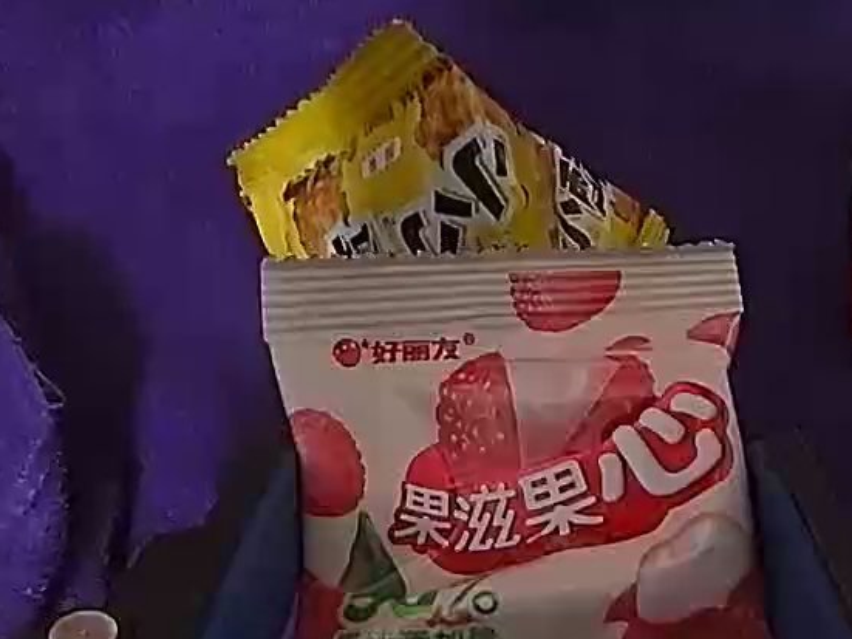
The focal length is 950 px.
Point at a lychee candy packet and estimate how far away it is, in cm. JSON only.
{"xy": [526, 526], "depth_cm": 10.8}
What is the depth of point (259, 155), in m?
0.169
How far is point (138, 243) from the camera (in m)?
0.172
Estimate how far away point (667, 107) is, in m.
0.216
